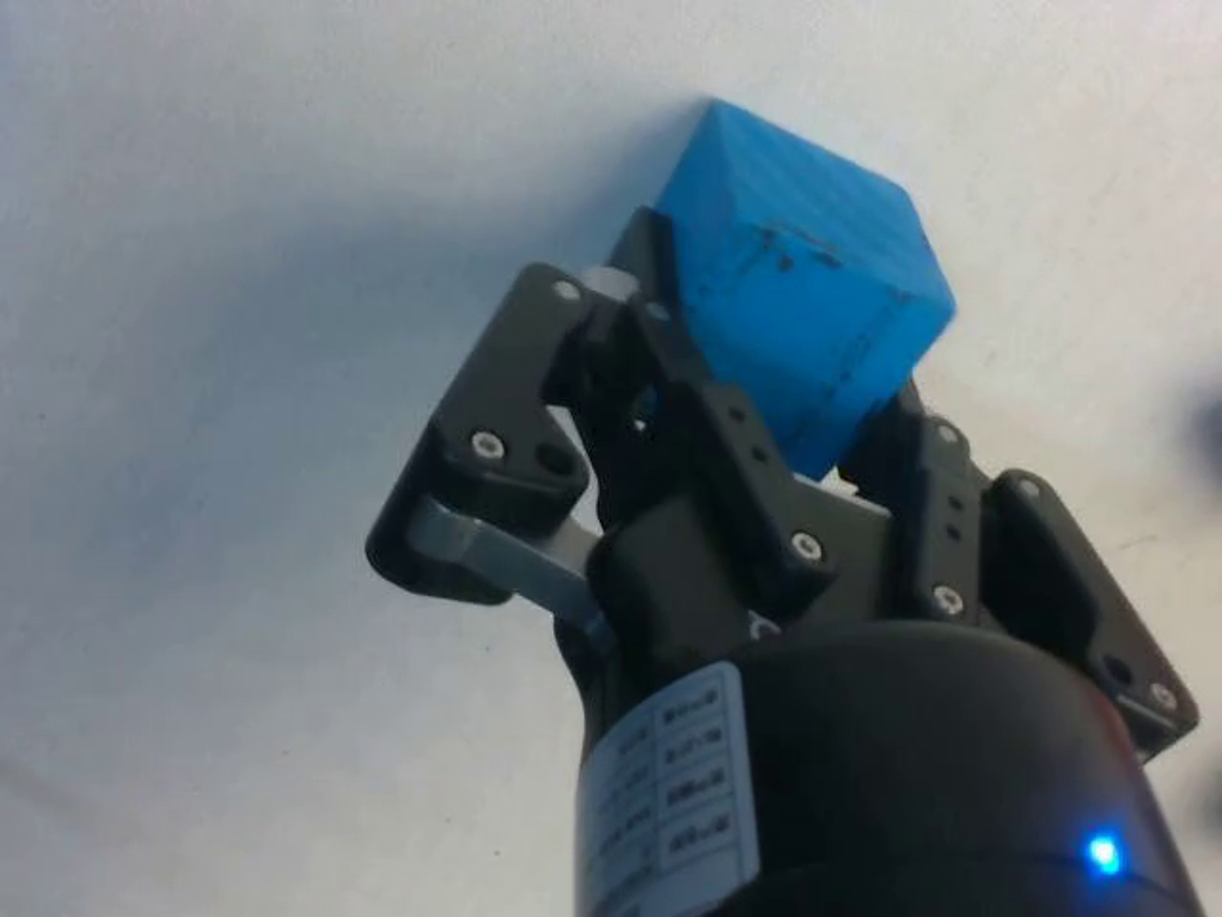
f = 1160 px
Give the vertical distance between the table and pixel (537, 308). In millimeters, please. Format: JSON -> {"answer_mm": 75}
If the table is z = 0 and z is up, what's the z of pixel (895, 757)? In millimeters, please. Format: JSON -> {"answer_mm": 174}
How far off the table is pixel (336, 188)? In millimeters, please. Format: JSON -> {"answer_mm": 0}
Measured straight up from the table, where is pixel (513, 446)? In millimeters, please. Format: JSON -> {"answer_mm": 117}
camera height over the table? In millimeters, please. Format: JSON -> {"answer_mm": 239}
